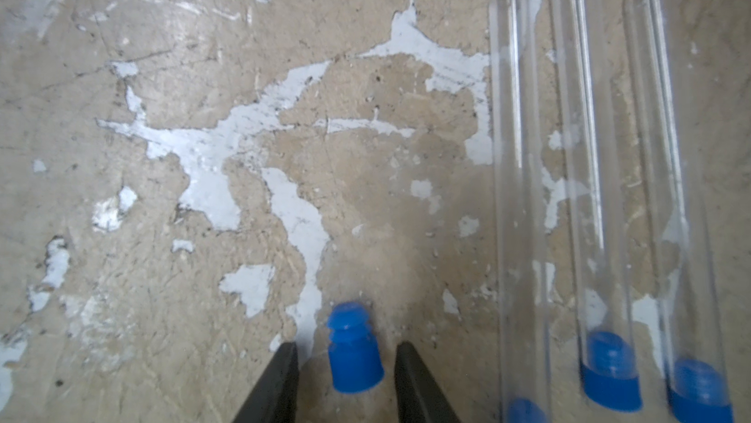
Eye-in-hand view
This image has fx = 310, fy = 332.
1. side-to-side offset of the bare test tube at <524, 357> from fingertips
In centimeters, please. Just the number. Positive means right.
+7
